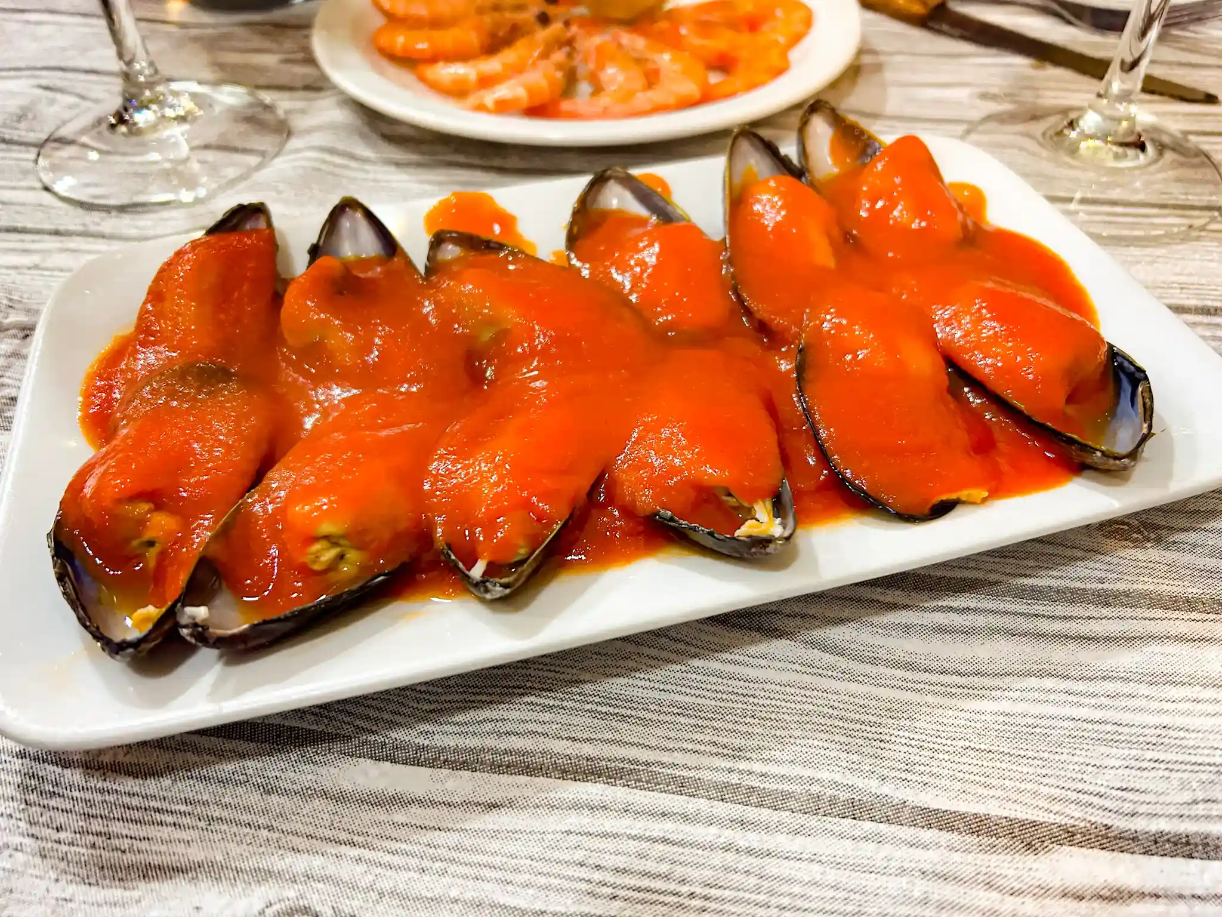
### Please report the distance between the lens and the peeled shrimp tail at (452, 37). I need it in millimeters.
381

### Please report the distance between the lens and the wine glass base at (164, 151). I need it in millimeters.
370

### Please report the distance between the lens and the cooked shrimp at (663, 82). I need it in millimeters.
371

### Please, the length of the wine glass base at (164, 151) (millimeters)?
82

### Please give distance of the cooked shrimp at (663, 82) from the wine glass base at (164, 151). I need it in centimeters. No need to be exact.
16

